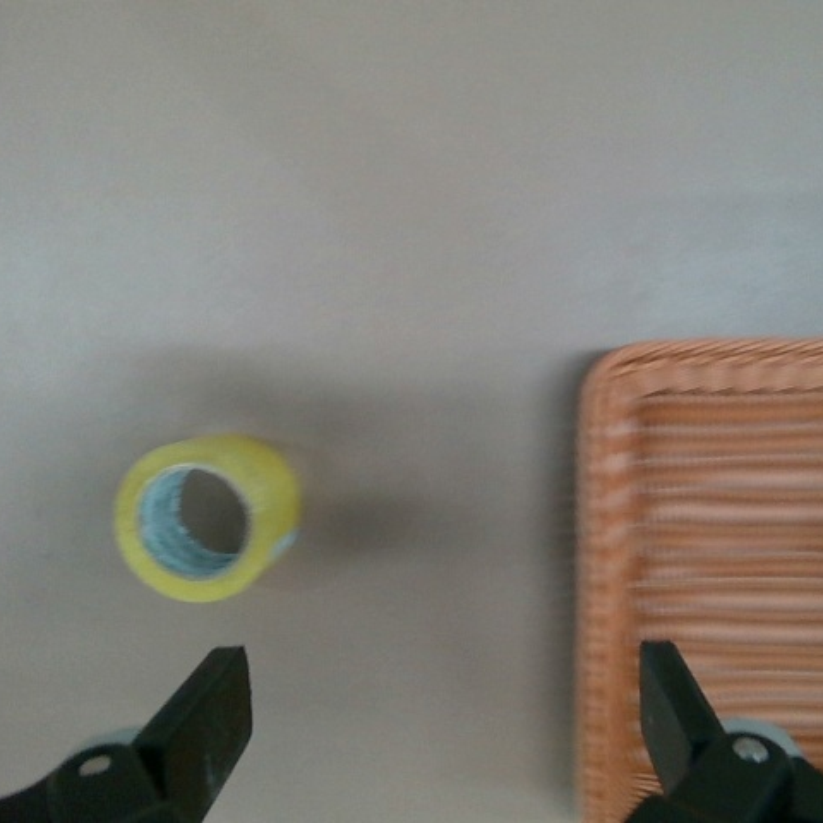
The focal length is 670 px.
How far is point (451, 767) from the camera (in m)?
0.487
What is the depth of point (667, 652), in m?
0.139
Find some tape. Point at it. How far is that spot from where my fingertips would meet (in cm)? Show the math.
Where the fingertips would meet: pixel (445, 655), depth ≈ 16.4 cm
Tape: pixel (163, 552), depth ≈ 45.1 cm
Forward = object depth − fingertip depth = 45.1 − 16.4 = 28.7 cm
Right of the fingertips ≈ -21.2 cm
Down from the fingertips ≈ 3.5 cm
Straight-line distance = √(forward² + right² + down²) = √(28.7² + (-21.2)² + 3.5²) = 35.9 cm
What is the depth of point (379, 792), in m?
0.493
